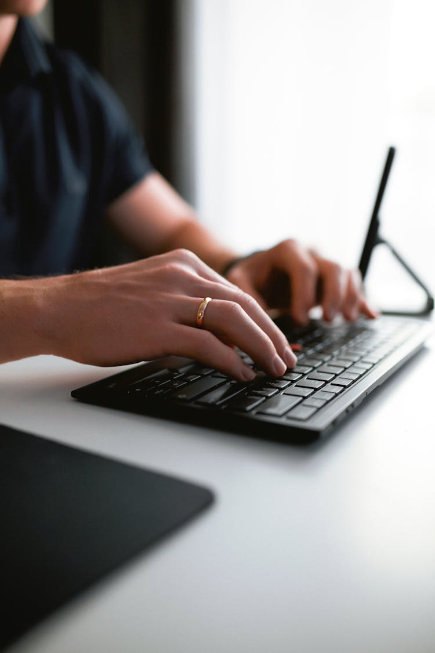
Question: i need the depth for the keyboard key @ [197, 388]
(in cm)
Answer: About 54.1 cm.

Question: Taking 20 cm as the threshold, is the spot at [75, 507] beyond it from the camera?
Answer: Yes.

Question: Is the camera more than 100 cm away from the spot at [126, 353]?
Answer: No.

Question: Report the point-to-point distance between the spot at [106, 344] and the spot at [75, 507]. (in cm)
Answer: About 15.0 cm.

